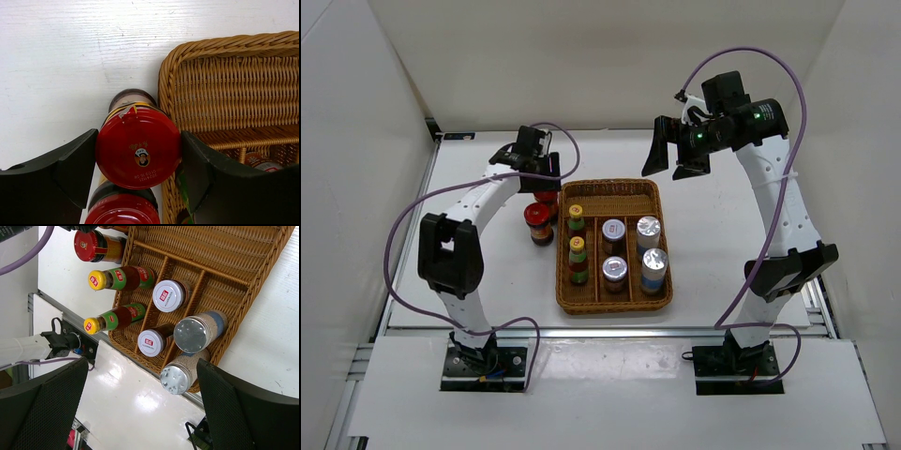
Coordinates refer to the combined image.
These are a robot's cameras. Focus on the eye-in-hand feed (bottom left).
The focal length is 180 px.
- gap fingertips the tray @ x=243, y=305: 26 cm
